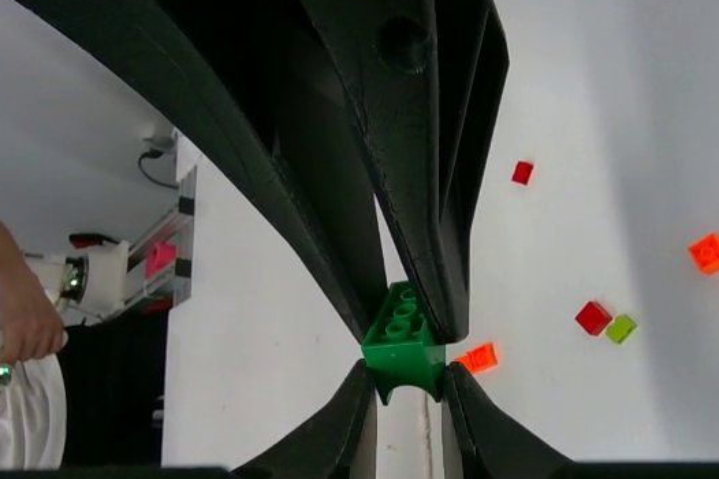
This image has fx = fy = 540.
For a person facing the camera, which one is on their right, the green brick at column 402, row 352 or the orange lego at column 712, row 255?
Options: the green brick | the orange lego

the green brick

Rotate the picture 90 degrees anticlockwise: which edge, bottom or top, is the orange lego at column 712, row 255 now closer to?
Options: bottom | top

top

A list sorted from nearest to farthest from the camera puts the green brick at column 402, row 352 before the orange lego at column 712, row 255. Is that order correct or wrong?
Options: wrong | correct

correct

